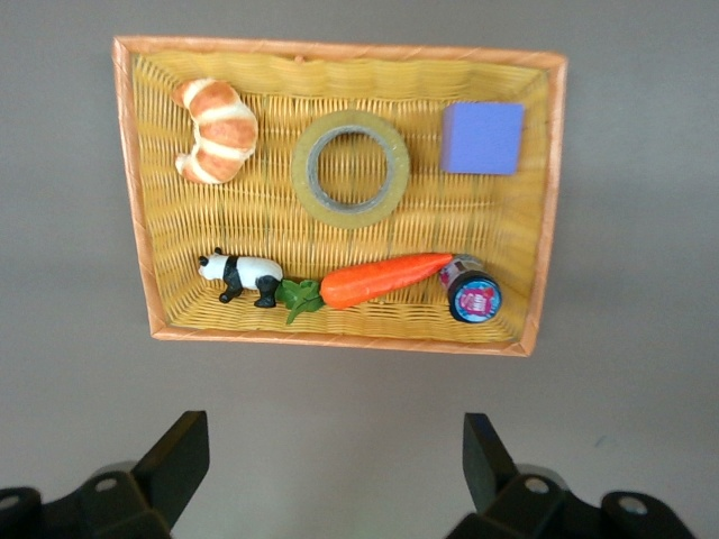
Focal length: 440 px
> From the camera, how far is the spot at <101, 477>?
about 106 mm
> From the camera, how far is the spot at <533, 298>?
about 426 mm
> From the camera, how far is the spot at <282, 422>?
about 541 mm
